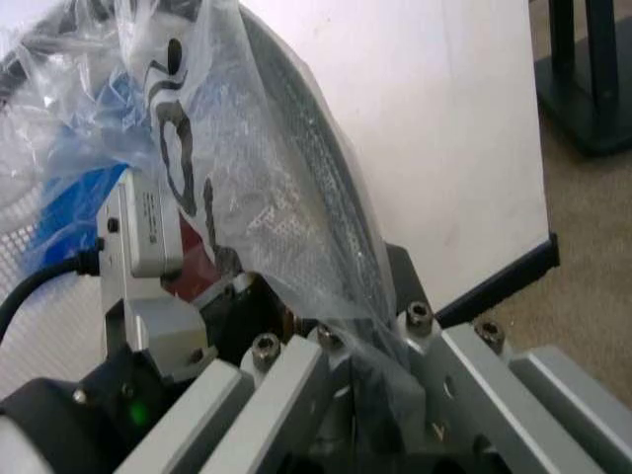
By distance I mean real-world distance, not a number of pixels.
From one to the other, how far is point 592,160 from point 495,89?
0.429 meters

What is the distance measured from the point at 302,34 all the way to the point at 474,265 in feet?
1.385

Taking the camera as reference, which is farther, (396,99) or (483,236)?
(483,236)

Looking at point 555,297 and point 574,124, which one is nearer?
point 555,297

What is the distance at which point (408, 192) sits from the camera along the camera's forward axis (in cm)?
51.1

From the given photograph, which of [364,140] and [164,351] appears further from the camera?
[364,140]

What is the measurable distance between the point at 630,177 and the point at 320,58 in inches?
26.81

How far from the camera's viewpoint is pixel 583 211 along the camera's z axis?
64.7cm

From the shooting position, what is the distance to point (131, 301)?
0.476 ft

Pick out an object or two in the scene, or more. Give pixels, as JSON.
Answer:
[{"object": "garbage bag", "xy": [212, 188]}]

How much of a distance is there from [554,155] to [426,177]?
494 millimetres

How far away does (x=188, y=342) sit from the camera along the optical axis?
0.490 ft

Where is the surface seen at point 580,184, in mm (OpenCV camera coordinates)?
(583, -91, 690)

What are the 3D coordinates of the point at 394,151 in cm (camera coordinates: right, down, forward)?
(12.3, -10.1, 48.6)

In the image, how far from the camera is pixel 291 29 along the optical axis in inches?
16.13

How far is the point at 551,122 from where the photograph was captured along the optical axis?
0.824 metres

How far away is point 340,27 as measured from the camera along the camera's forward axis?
41.8 cm

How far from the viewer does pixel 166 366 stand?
0.138 metres
